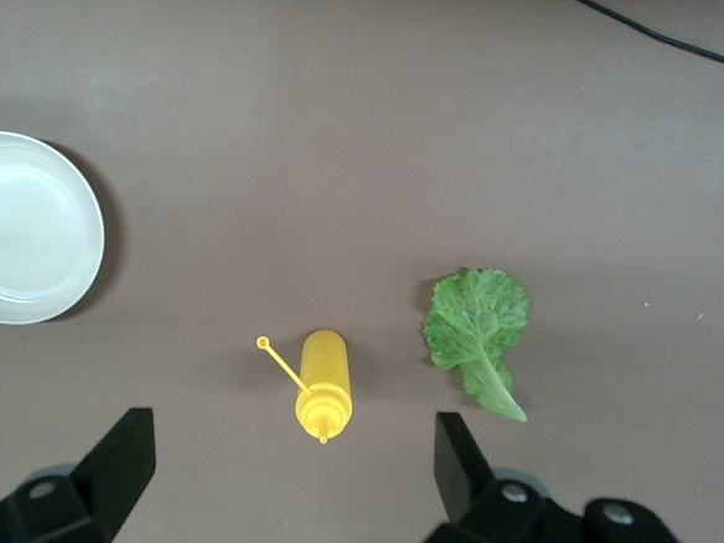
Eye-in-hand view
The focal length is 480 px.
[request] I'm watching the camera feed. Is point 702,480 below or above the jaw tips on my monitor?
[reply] below
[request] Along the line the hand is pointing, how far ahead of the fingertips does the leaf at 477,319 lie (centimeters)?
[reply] 34.4 cm
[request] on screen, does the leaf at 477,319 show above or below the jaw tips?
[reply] above
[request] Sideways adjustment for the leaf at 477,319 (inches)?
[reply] right by 6.8 in
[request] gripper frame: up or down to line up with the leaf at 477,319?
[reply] down
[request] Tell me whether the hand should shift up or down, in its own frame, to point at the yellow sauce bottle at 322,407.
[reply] down
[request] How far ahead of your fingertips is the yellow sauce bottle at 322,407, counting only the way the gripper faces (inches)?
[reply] 8.4 in
